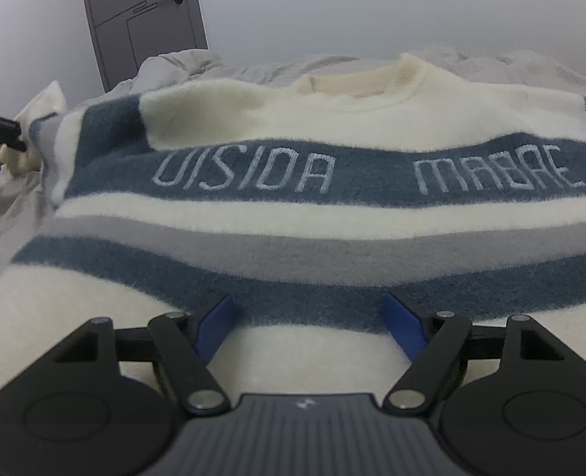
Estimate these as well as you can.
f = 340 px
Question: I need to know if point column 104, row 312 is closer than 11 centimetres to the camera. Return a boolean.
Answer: False

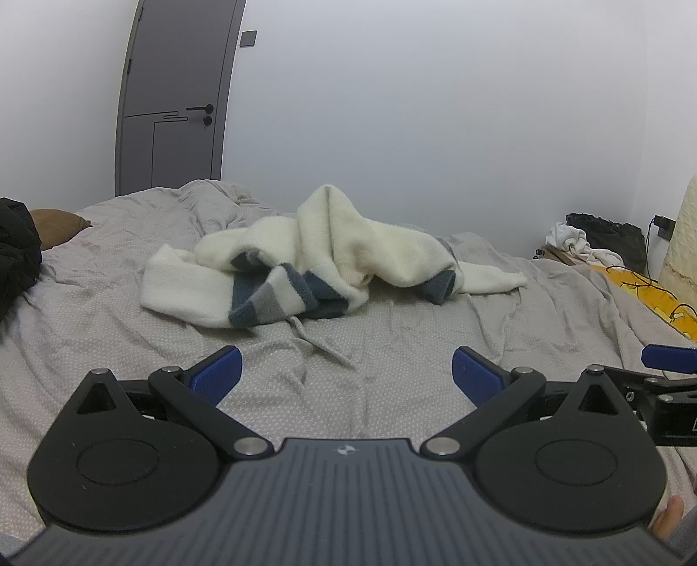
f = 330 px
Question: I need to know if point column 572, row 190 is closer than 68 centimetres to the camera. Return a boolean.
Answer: False

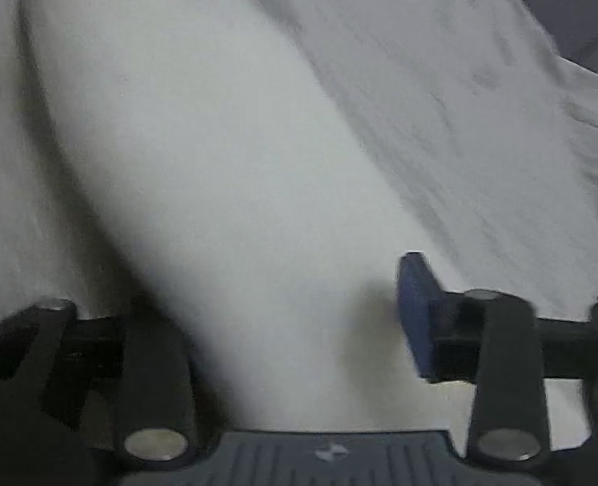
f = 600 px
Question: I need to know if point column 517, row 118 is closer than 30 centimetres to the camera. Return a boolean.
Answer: False

